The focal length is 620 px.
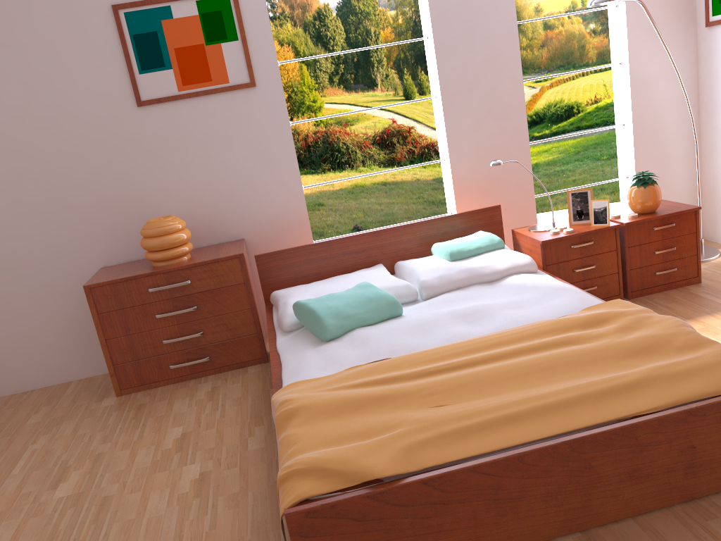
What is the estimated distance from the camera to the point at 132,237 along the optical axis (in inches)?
138

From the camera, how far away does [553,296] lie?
2729 mm

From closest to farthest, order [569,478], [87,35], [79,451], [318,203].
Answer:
1. [569,478]
2. [79,451]
3. [87,35]
4. [318,203]

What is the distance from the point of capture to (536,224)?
3545mm

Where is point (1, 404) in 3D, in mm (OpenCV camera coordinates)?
(-1995, 746, 3473)

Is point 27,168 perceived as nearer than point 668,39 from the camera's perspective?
Yes

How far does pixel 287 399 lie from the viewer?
2096 millimetres

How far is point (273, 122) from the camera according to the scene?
11.5 ft

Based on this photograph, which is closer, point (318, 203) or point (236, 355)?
point (236, 355)

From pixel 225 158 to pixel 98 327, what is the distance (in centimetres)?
113

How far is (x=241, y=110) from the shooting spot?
11.4 ft

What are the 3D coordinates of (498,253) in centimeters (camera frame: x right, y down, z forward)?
(71, -8, 319)

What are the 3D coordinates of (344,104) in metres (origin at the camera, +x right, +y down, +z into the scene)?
(-0.14, -1.49, 5.60)

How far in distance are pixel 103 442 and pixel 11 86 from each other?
1892mm

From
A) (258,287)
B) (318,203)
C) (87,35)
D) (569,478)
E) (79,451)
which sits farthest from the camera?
(318,203)

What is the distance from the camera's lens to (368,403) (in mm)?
2009

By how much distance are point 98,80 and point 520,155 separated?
2.43 meters

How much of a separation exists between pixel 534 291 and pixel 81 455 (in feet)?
7.00

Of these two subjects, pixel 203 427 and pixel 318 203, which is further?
pixel 318 203

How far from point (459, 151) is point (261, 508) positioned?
7.86ft

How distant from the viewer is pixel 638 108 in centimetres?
386

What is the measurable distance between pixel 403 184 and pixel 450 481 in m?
4.41

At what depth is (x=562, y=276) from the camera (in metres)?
3.26
